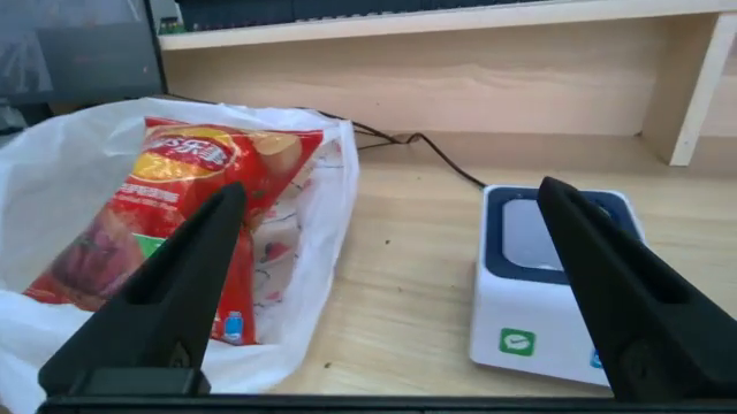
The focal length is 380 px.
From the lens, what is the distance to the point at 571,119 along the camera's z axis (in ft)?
1.711

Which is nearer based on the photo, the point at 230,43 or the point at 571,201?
the point at 571,201

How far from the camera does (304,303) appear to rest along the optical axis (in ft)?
0.833

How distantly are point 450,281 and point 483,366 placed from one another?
77mm

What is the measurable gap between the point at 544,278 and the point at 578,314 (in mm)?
23

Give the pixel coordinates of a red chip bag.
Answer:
(173, 219)

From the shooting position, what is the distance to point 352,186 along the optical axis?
0.331 meters

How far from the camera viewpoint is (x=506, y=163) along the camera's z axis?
0.471 meters

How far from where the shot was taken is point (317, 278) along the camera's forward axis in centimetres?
26.6

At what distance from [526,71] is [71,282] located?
53.4 centimetres

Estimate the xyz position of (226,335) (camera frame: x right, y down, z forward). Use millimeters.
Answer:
(-87, 79, 233)

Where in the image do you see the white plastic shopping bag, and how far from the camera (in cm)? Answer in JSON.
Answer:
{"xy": [323, 230], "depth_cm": 29.8}

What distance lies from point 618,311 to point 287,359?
0.176 meters

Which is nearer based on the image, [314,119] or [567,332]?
[567,332]

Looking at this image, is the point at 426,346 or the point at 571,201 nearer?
the point at 571,201

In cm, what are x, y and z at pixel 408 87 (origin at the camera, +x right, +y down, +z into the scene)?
(6.0, -17.7, 56.7)

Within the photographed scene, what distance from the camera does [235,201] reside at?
115 mm

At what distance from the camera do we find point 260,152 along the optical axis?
0.295 metres

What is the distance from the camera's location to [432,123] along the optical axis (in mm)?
582
